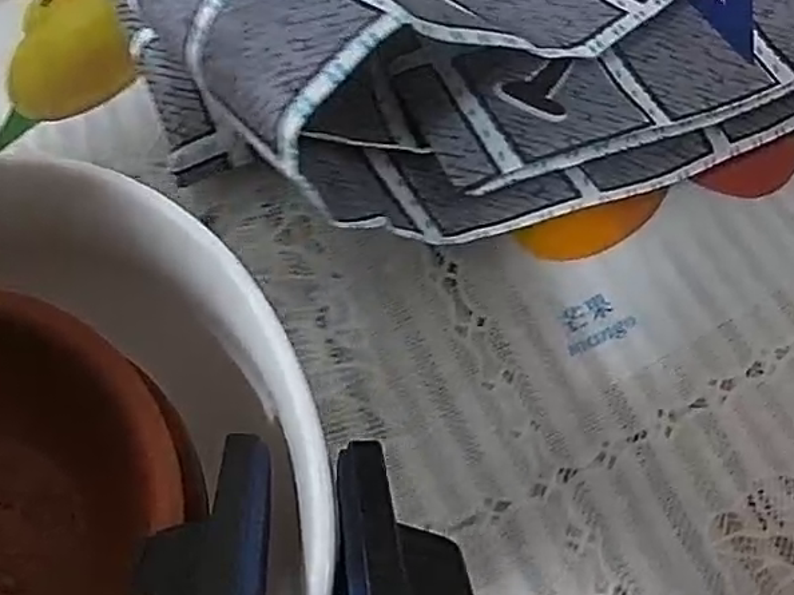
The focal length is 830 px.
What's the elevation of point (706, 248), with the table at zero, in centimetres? Its height is 0.0 cm.
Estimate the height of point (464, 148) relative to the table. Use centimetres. Its height is 2.5 cm.
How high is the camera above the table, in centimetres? It's 16.3 cm up.
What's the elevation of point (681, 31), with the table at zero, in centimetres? Its height is 2.0 cm.
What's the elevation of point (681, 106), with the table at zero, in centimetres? Its height is 1.8 cm.
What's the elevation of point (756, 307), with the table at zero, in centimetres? It's 0.0 cm up.
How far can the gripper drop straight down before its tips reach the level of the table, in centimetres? The tips are 3.8 cm up.
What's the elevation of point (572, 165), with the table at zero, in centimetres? It's 1.9 cm up.
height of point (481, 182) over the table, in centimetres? It's 2.4 cm up.
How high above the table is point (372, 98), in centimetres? Its height is 2.7 cm.
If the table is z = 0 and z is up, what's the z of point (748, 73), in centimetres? It's 1.7 cm up.
